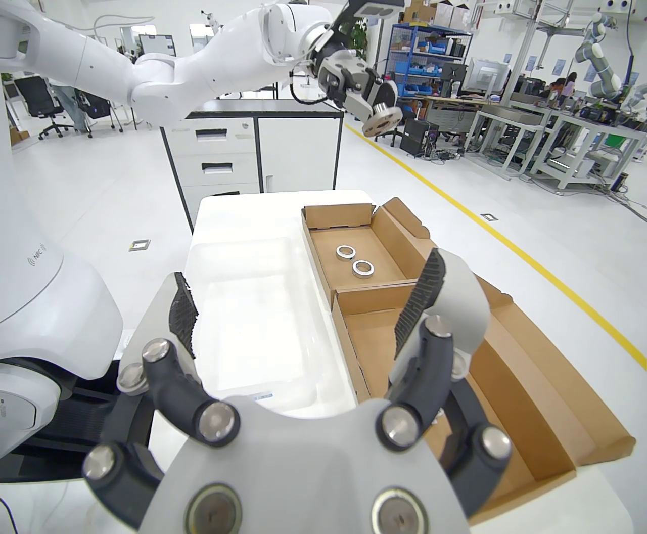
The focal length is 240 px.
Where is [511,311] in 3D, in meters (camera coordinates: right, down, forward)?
(0.474, 0.129, 0.548)

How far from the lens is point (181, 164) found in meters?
1.03

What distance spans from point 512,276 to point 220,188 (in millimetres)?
1947

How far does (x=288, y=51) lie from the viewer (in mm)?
391

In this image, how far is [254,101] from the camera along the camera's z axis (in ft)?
3.77

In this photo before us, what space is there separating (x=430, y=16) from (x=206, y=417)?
20.297 feet

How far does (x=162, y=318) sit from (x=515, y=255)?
7.824 feet

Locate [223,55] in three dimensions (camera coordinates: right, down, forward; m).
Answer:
(-0.151, -0.346, 0.409)

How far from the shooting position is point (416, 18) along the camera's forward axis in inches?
159.27

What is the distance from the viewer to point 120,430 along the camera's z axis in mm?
62

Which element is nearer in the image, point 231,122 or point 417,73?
point 231,122

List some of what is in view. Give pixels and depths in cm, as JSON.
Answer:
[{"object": "shallow pale tray", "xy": [243, 323], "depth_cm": 45.6}]

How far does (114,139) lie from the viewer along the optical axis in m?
3.43

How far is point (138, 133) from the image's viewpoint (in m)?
3.70

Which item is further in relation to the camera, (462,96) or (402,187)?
(462,96)

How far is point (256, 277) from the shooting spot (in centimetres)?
54.9

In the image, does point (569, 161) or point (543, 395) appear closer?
point (543, 395)

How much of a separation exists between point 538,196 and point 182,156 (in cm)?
362.6
